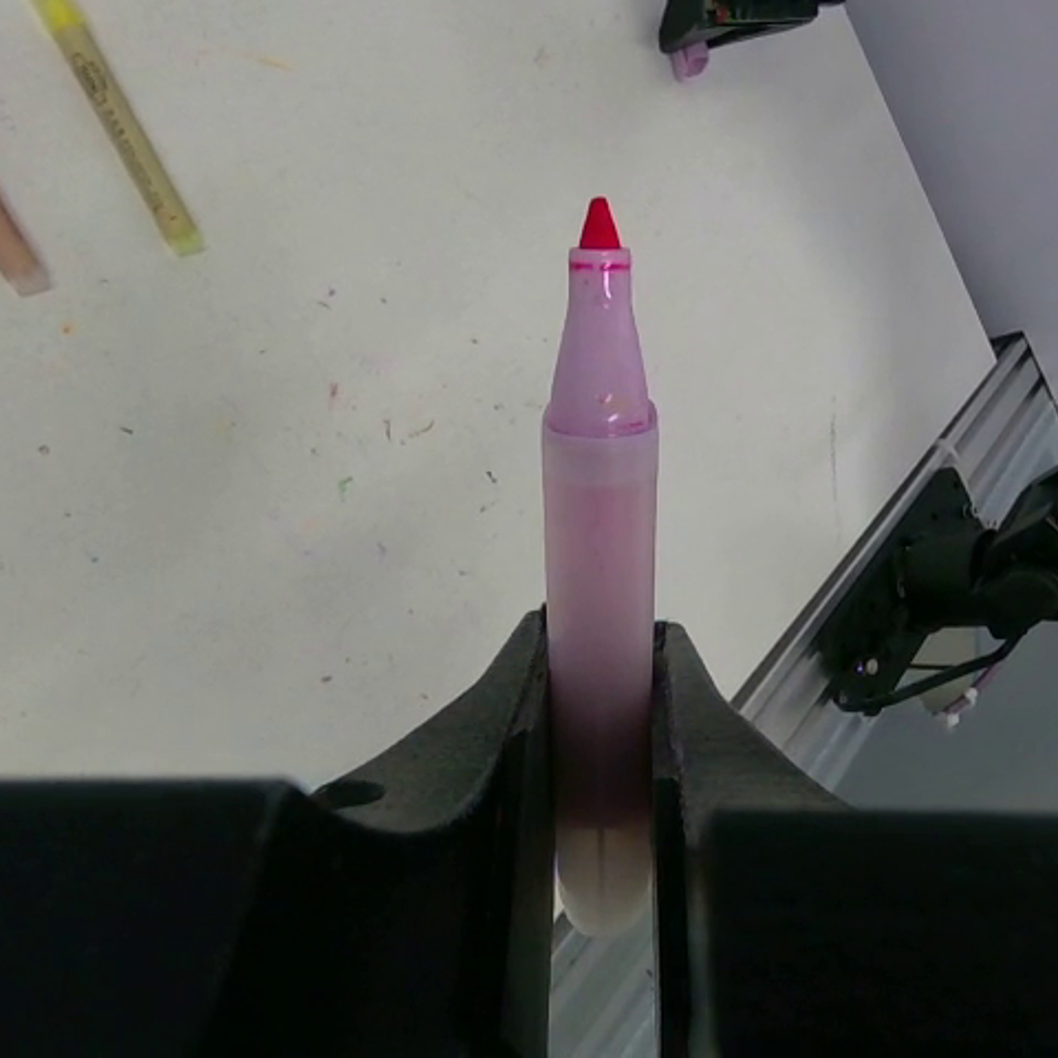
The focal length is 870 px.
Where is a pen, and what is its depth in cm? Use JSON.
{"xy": [600, 417], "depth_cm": 10.2}
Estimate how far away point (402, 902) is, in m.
0.05
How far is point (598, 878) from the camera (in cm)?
12.7
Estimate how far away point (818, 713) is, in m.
0.53
